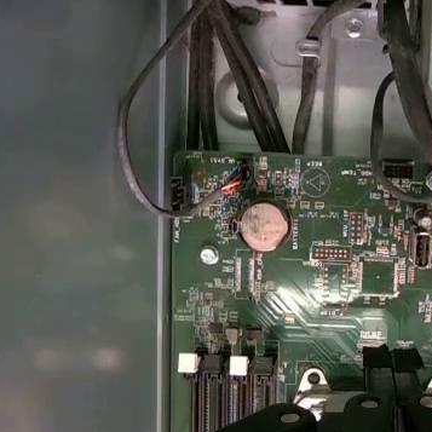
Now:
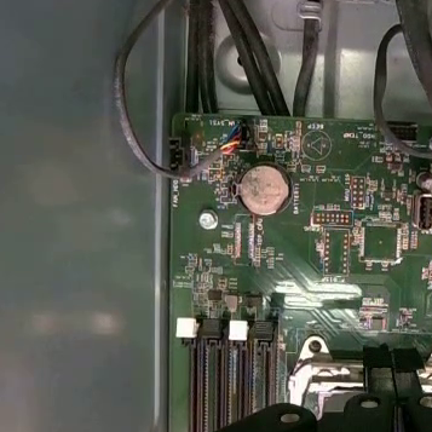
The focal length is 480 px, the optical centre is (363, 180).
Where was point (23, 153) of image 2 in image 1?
[30, 215]
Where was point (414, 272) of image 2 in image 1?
[411, 306]
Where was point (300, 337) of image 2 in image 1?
[299, 369]
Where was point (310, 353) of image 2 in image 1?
[309, 385]
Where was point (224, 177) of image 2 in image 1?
[225, 213]
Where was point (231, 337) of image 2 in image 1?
[232, 372]
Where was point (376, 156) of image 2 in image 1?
[374, 193]
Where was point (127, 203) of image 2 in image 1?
[130, 245]
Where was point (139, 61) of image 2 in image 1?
[141, 104]
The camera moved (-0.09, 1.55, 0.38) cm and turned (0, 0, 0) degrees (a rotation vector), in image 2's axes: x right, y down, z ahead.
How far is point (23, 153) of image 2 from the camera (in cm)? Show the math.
Match in image 1: (30, 215)
Lens distortion: too large to triangulate
Estimated depth ~ 11.5 cm
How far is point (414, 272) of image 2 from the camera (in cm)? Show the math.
Match in image 1: (411, 306)
Lens distortion: small
With the camera's turn undone = (411, 306) rotated by (0, 0, 0) degrees = (411, 306)
Disparity in y = 306 - 272 = 34 px
Pixels from centre = 306 - 180 = 126 px
Depth = (focal length * move down - pixels from centre * move ahead) / disparity = (480 * 1.55 - 126 * 0.38) / 34 = (744 - 47.88) / 34 = 696.12 / 34 = 20.5 cm
